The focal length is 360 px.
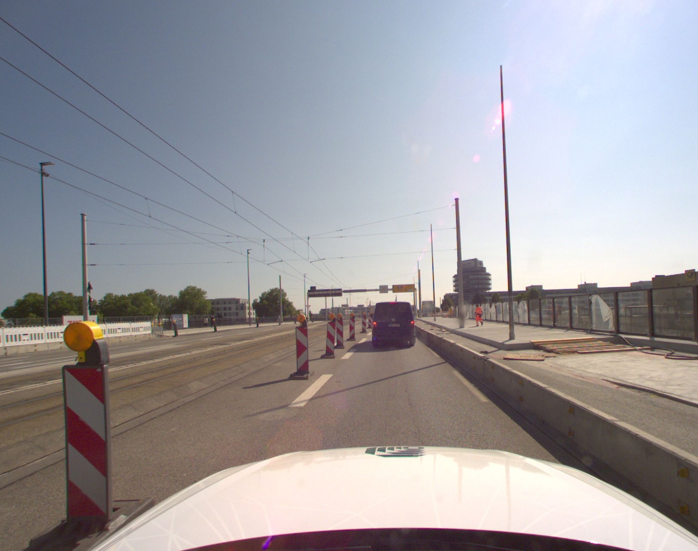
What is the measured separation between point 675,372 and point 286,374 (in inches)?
363

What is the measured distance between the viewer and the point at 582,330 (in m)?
16.6

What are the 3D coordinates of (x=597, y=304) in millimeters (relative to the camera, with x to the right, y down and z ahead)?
(11889, 1346, 15893)

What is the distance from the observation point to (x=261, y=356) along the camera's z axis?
11.8 metres

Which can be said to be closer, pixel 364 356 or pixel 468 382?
pixel 468 382

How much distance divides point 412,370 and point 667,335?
1018 centimetres

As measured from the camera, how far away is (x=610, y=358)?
32.3 ft

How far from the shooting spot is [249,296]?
6041 cm

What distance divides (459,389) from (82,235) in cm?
3273

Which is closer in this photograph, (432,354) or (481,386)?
(481,386)

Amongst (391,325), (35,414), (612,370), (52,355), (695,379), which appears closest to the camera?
(35,414)

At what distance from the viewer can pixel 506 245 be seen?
1539 centimetres

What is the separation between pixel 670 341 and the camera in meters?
10.5

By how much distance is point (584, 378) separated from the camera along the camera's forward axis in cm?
748

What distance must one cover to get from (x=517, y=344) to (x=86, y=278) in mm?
31162

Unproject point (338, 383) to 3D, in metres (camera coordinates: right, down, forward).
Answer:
(-0.20, 2.31, 7.69)

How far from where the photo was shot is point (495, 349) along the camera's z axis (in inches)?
535

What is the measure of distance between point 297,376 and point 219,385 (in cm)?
163

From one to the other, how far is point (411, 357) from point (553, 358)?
4.54m

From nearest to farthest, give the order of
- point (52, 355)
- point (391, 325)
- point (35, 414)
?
point (35, 414), point (391, 325), point (52, 355)

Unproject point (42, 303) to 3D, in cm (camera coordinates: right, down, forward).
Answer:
(-2018, 195, 2655)

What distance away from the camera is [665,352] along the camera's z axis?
33.2ft

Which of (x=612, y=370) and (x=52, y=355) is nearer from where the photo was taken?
(x=612, y=370)
